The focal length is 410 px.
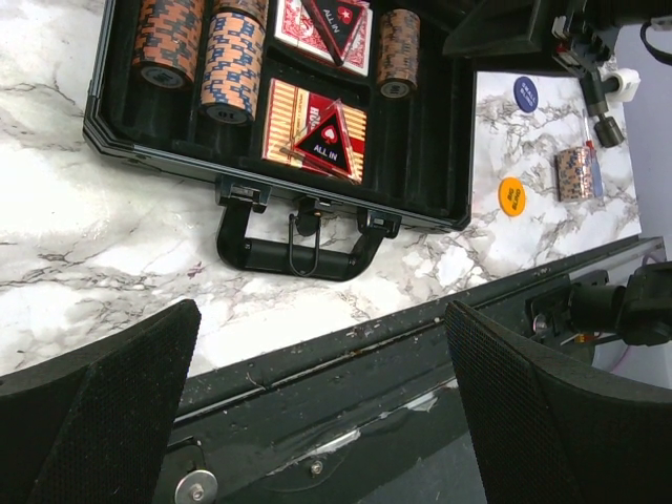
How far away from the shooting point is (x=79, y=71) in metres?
0.27

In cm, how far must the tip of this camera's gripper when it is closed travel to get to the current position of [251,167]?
17.2

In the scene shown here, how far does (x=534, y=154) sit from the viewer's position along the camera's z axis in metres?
0.54

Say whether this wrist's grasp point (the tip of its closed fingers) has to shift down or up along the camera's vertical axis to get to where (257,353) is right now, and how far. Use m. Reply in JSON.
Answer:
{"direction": "down", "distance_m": 0.058}

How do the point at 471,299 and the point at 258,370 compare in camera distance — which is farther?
the point at 471,299

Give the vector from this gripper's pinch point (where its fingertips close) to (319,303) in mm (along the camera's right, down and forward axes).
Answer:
(-10, 22, 212)

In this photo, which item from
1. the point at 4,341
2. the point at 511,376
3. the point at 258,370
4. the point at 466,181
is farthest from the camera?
the point at 466,181

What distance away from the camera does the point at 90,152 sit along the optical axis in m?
0.28

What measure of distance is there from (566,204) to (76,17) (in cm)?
59.1

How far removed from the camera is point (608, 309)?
50.1cm

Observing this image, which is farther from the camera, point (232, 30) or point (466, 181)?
point (466, 181)

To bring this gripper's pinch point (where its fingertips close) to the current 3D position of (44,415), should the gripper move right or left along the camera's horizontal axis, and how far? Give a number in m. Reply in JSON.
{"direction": "left", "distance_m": 0.046}

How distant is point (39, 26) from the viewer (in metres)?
0.26

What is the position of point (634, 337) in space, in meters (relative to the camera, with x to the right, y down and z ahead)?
(0.340, 0.093, 0.468)

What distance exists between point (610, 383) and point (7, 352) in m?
0.31

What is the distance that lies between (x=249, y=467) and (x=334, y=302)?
149 millimetres

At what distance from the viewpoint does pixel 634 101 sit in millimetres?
701

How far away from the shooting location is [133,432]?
103 millimetres

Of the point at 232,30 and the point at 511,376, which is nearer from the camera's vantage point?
the point at 511,376

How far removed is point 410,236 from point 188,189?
219 millimetres

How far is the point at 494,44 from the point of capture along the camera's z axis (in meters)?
0.28

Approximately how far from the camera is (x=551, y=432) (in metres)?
0.08

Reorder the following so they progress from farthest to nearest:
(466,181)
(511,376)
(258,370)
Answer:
1. (466,181)
2. (258,370)
3. (511,376)

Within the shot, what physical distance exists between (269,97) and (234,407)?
24.2cm

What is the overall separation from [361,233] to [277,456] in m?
0.20

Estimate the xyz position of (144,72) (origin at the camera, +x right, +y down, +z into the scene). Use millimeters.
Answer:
(-129, -121, 269)

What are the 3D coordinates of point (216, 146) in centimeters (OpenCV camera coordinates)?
(-9.2, -8.3, 30.9)
